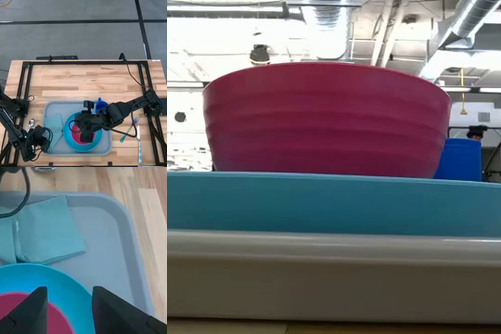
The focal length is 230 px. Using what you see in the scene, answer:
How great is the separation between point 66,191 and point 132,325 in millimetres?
407

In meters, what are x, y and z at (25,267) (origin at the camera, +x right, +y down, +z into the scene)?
(-0.089, 0.026, 0.350)

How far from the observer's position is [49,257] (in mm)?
396

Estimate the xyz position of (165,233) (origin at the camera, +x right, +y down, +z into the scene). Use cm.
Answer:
(16.0, -3.3, 49.3)

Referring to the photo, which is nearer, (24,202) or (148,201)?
(24,202)

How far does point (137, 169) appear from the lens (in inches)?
21.34

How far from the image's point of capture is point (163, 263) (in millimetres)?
463

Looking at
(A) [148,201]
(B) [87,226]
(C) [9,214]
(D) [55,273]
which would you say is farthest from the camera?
(A) [148,201]

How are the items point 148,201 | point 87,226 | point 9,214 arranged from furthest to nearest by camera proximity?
point 148,201 > point 87,226 > point 9,214

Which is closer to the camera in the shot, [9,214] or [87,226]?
[9,214]

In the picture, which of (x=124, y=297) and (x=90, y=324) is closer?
(x=90, y=324)

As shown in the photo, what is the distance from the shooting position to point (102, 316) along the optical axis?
9.2cm

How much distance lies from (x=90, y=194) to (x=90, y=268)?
144 millimetres

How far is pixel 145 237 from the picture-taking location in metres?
0.47

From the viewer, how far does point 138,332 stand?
0.220 feet

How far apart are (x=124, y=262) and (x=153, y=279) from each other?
2.43 inches

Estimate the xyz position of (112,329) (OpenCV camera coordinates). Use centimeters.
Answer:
(1.0, 2.7, 8.3)

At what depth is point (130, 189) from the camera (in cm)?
51.4

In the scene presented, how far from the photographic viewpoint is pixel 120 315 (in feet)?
0.25

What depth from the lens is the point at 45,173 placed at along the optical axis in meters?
0.47

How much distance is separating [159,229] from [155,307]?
0.16 m

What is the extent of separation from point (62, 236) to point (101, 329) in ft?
1.10

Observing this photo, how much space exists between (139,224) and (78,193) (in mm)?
136
